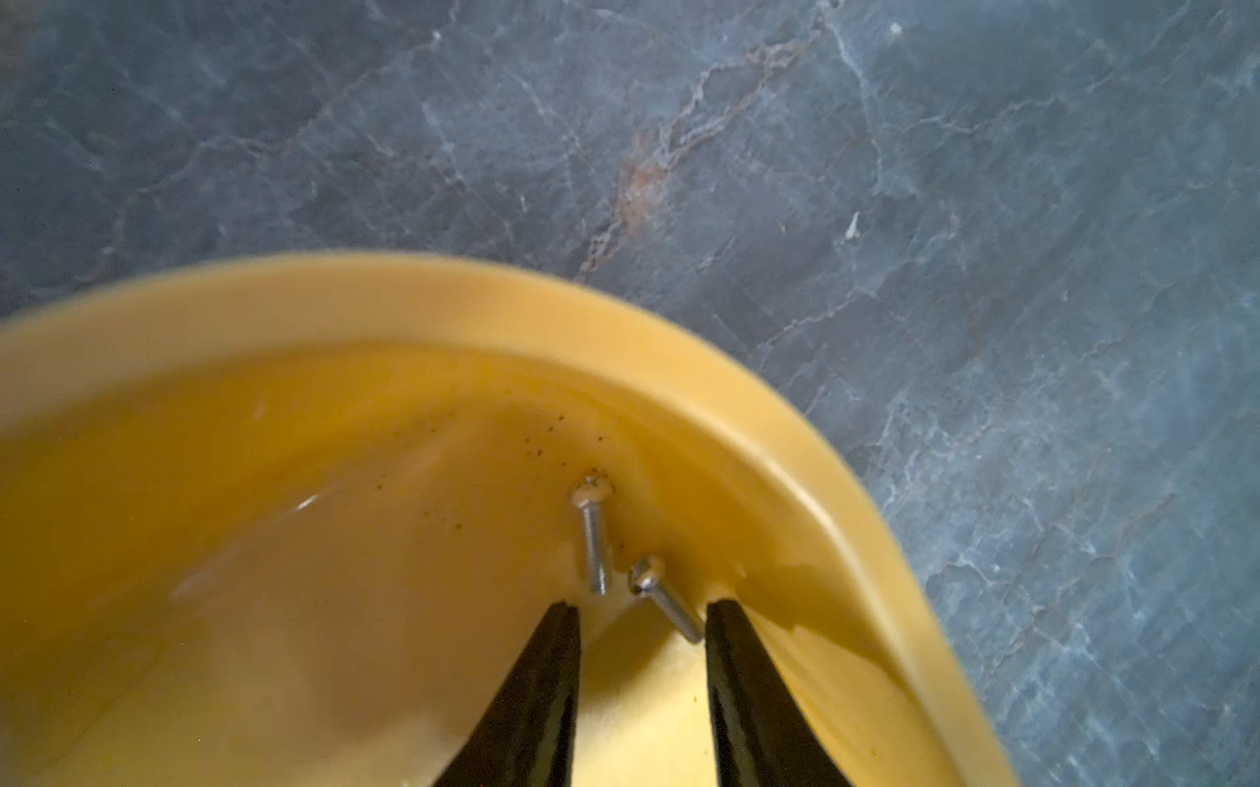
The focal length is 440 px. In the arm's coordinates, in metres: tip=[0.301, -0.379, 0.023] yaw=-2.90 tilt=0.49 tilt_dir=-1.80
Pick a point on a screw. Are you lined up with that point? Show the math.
Screw: at (650, 583)
Where the gripper would land: (626, 617)
Offset right in the picture ≈ 0.004 m
Offset up in the picture ≈ 0.009 m
Picture right, in the arm's axes = (cos(yaw), sin(yaw)) = (cos(-2.90), sin(-2.90)) = (-0.971, -0.239)
Picture up, in the arm's axes = (-sin(yaw), cos(yaw)) = (0.239, -0.971)
Move = offset right × picture right + offset up × picture up = 0.004 × (-0.971, -0.239) + 0.009 × (0.239, -0.971) = (-0.002, -0.010) m
New position = tip + move = (0.301, -0.379) + (-0.002, -0.010) = (0.299, -0.389) m
Distance to move = √((-0.002)² + (-0.010)²) = 0.010 m
Lined up (within 0.02 m)? 0.010 < 0.02, so yes
